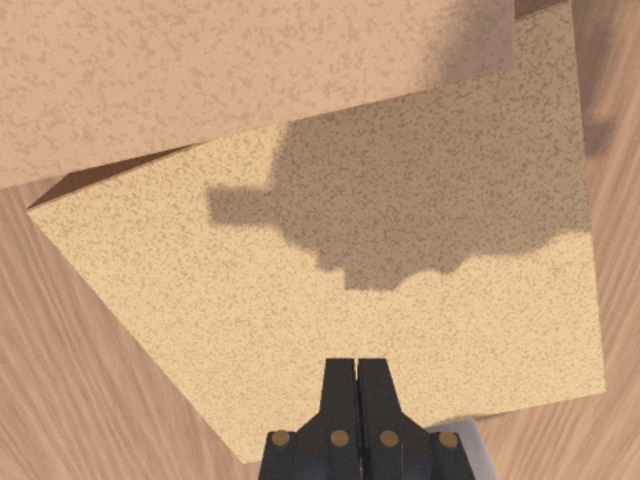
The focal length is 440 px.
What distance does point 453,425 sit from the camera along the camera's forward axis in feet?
0.784

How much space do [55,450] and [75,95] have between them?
32.3 centimetres

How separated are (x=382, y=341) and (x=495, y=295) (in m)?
0.051

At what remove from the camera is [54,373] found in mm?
269

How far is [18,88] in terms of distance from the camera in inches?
3.32

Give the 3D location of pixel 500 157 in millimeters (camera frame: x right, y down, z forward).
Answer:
(59, -27, 141)

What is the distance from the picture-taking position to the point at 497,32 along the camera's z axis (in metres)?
0.076

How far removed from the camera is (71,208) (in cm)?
15.8

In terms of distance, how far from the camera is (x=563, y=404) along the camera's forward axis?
0.270 metres

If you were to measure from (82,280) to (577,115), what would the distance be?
0.230 m

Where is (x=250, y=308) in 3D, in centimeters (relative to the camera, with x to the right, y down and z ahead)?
(-2.9, 2.8, 18.3)

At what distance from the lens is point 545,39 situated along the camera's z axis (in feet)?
0.395

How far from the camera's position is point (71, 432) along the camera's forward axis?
0.304 meters

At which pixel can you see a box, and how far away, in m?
(362, 248), 0.164 m
